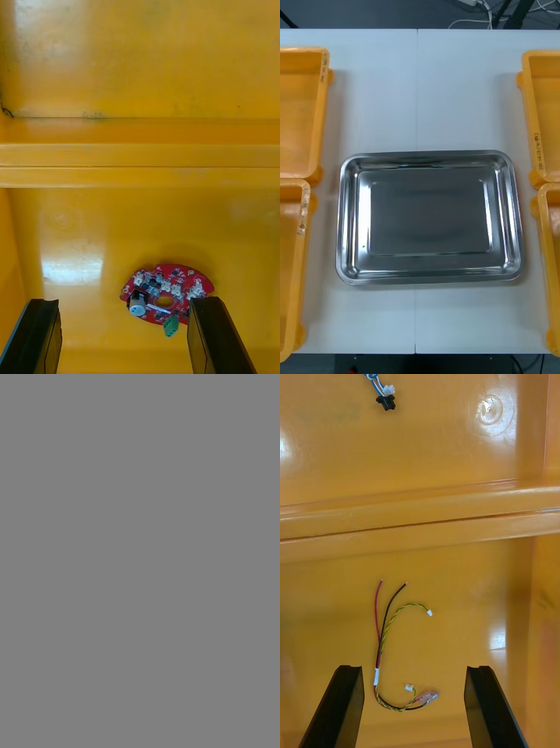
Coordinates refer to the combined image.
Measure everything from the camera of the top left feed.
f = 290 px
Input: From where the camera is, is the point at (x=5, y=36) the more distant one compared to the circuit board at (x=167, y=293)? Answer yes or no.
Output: No.
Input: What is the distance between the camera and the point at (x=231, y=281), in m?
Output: About 0.304 metres.
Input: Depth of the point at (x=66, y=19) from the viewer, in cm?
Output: About 20.2 centimetres.
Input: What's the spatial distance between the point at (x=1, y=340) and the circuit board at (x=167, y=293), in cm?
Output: About 15.8 centimetres.
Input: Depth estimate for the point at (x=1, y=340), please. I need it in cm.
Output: About 25.9 centimetres.
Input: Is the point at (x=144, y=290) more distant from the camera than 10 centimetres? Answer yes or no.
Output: Yes.
